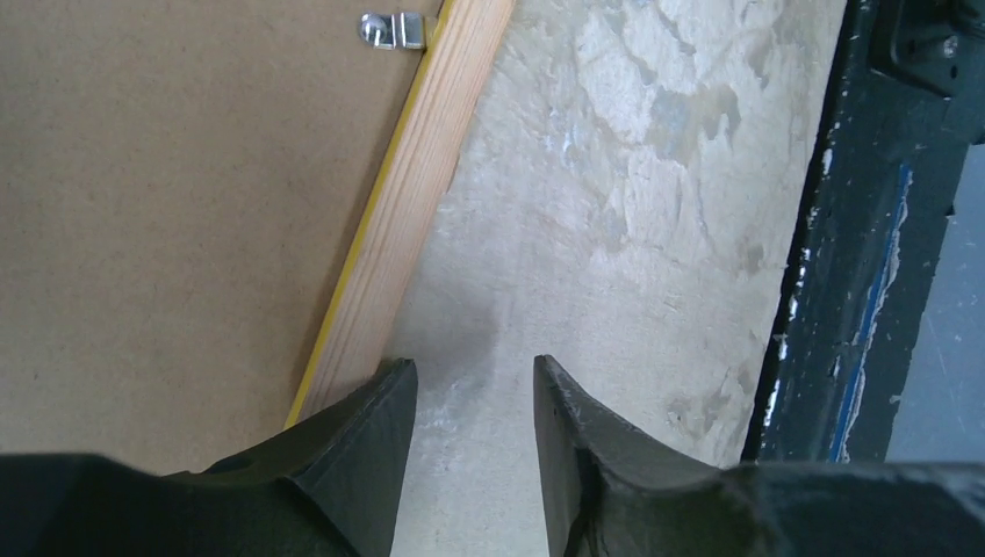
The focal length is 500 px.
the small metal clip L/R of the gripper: left
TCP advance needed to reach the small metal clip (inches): 2
